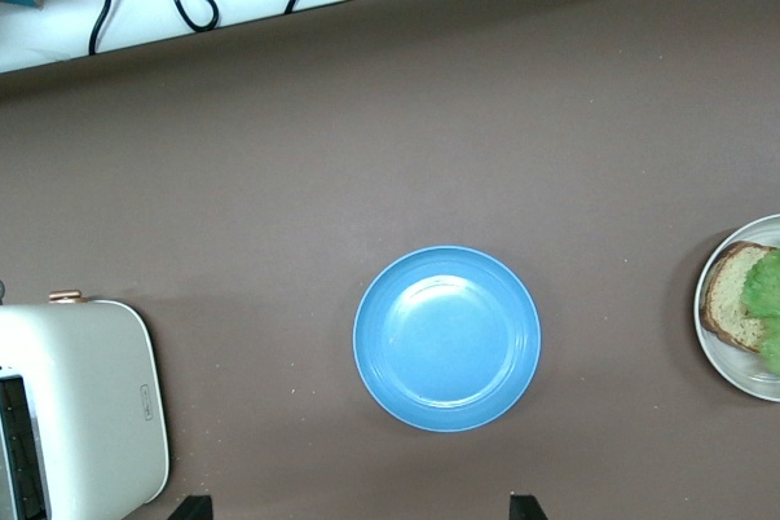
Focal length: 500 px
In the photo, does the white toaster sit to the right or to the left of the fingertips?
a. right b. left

b.

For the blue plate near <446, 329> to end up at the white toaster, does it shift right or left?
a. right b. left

b.

